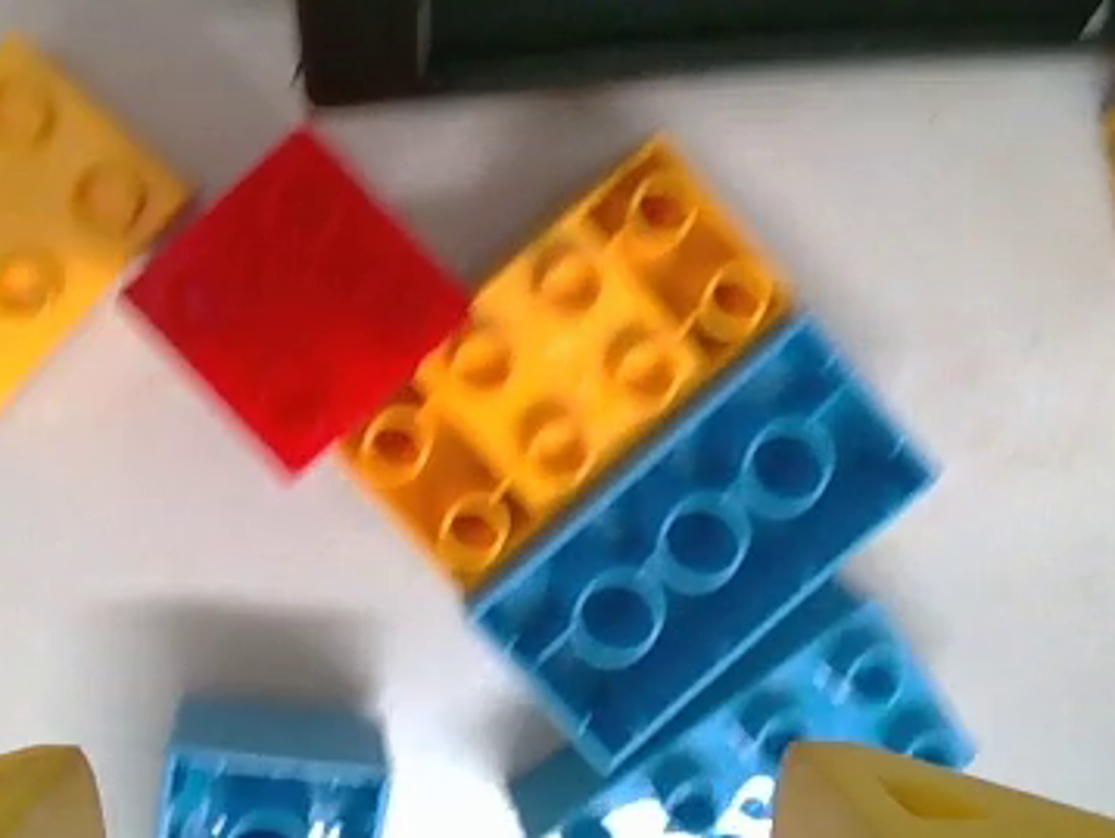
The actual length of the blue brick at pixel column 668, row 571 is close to 62 mm.
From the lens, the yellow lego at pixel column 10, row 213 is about 162 mm away.
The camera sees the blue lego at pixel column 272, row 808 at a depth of 172 mm.
